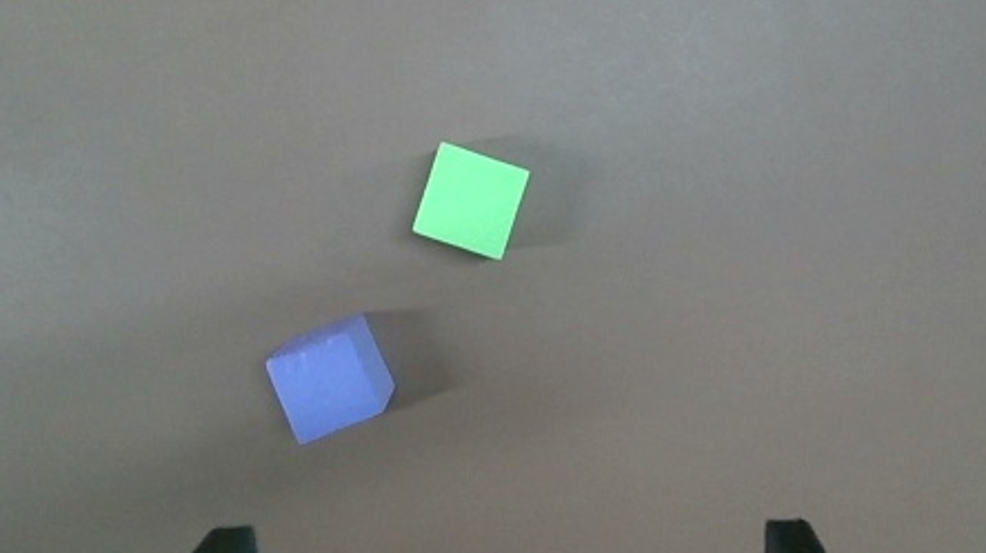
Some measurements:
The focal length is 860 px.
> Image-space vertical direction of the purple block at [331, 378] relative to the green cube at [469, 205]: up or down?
down
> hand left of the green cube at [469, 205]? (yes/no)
no
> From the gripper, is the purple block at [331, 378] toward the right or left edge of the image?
left
